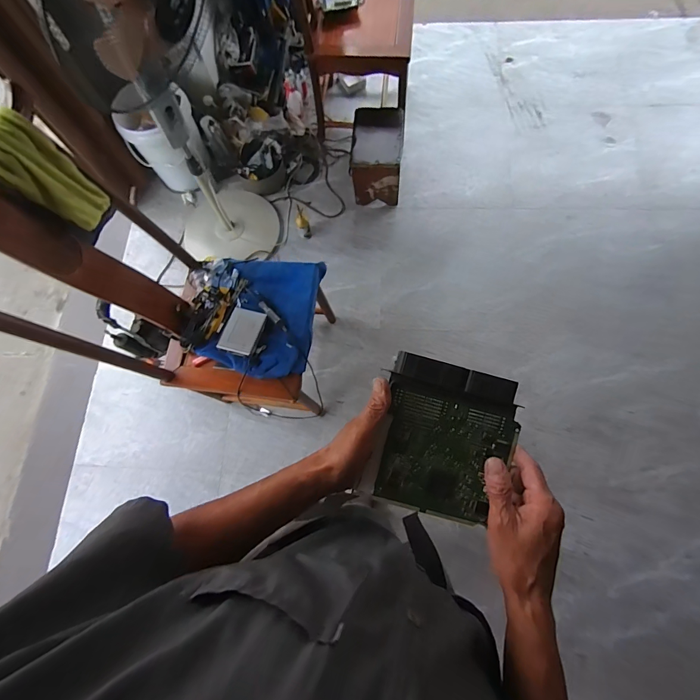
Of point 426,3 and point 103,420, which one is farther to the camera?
point 426,3

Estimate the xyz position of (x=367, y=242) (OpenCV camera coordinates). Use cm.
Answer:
(7.5, -46.7, 160.3)

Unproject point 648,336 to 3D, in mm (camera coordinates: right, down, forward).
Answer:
(1115, -49, 1372)

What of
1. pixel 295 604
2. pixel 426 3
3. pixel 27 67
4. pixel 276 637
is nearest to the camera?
pixel 276 637

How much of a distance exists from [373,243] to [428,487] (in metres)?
1.341

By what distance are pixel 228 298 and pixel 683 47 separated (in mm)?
2356

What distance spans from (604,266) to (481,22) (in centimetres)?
143.5

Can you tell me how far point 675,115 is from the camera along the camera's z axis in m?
1.598

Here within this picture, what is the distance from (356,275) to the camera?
5.141 feet

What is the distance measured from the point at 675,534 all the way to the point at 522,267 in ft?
3.527

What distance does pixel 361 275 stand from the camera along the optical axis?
1.563 meters

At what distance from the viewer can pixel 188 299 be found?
1158 mm

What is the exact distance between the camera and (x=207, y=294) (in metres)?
1.094

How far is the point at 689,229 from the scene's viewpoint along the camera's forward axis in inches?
56.41

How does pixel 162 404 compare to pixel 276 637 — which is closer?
pixel 276 637

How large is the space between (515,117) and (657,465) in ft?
5.165

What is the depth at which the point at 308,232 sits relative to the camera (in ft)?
5.210

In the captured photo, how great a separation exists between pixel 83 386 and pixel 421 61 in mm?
2142

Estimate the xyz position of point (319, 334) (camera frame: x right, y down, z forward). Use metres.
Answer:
(-0.127, -0.064, 1.514)

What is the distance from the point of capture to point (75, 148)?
1457 mm

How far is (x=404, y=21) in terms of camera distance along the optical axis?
1.402m

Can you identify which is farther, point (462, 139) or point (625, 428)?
point (462, 139)

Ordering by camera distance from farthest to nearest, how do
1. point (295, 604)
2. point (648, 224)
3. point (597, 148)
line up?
point (597, 148)
point (648, 224)
point (295, 604)
